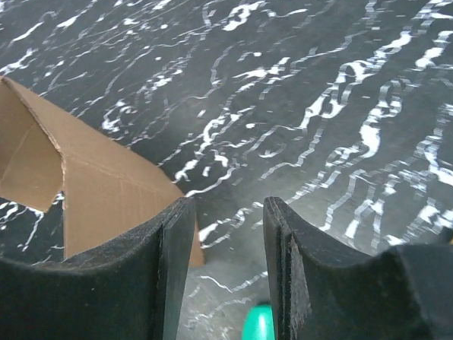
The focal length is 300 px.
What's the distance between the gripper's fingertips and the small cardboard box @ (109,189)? 0.087 m
